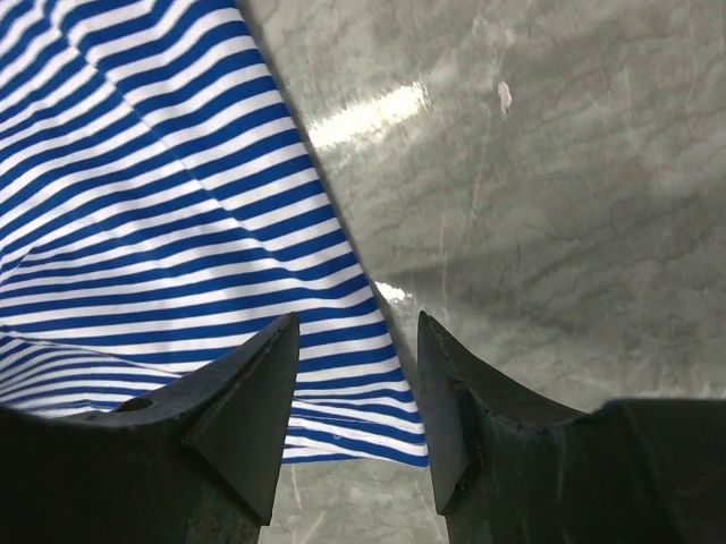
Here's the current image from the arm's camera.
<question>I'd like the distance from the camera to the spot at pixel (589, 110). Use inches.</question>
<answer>5 inches.</answer>
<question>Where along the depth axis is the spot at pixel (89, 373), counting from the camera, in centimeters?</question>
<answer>25 centimeters.</answer>
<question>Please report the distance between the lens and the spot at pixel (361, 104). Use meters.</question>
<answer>0.15 meters.</answer>
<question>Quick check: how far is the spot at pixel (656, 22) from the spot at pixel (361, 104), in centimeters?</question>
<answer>8 centimeters.</answer>
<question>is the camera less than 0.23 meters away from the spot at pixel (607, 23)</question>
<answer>Yes.</answer>
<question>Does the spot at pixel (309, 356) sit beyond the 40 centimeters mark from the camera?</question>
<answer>No.</answer>
